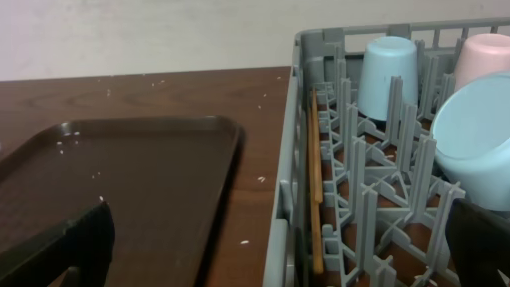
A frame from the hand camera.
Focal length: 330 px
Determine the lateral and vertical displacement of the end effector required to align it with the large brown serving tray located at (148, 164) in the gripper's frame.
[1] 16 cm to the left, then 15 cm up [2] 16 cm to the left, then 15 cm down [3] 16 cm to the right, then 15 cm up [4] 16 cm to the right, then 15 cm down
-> 2
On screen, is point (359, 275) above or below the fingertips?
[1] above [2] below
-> 2
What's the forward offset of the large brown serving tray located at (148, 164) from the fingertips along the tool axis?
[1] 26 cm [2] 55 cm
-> 1
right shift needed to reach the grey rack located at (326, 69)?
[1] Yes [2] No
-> 1
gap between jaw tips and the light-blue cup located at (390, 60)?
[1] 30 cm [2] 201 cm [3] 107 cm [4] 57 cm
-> 1
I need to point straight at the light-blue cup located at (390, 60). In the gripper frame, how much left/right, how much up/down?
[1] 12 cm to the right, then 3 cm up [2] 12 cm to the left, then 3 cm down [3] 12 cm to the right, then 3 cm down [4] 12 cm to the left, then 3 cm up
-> 3
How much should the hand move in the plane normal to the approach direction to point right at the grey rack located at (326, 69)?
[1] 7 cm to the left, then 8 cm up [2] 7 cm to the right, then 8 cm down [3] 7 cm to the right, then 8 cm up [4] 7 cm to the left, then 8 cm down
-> 2
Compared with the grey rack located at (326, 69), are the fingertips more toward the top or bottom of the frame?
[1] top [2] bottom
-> 2
